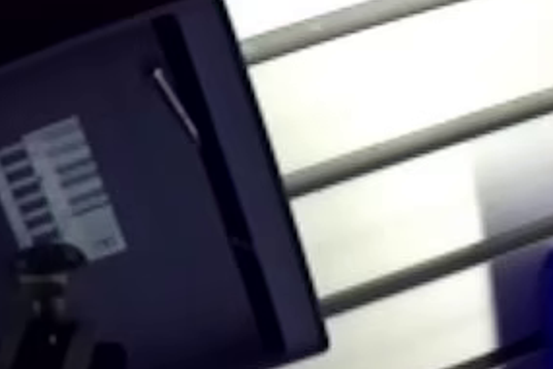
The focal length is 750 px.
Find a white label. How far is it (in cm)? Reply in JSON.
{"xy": [43, 175], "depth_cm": 25.0}
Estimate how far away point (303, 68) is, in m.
0.244
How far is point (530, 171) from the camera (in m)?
0.261
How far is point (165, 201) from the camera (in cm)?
25.5
